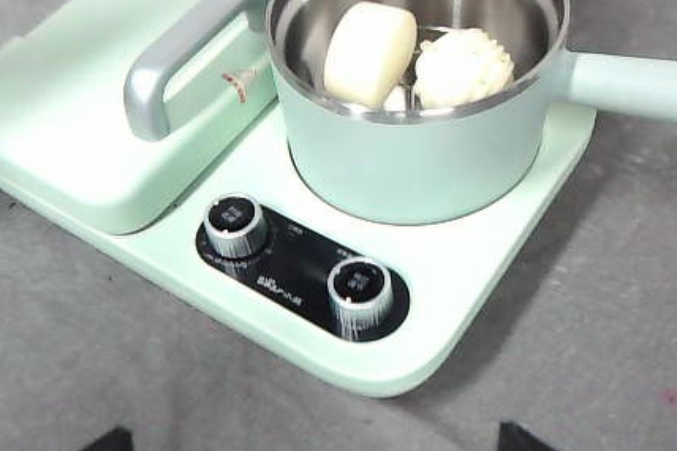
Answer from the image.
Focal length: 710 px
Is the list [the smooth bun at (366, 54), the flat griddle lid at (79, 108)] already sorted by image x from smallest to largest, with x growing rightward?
No.
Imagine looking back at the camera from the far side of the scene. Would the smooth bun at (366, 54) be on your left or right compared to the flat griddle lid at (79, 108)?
Left.
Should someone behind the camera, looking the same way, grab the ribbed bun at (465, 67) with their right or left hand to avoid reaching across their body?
Right.
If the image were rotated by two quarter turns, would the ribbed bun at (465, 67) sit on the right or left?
Left.
